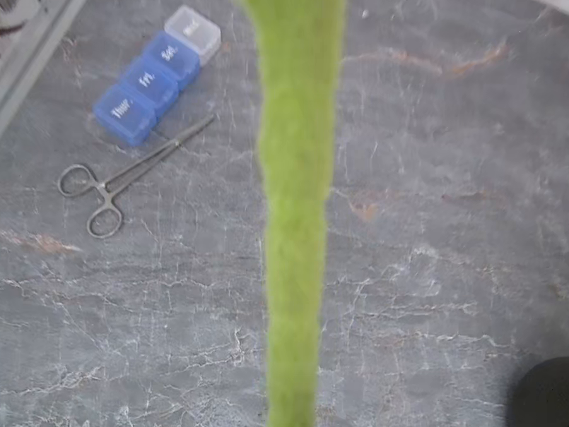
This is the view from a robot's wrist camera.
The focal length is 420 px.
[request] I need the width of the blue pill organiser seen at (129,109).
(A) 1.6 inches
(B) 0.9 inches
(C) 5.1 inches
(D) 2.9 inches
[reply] (A) 1.6 inches
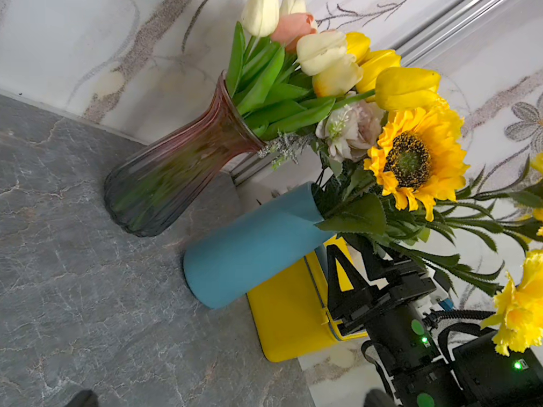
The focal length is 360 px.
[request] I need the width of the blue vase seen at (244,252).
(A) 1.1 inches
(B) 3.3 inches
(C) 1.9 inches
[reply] (B) 3.3 inches
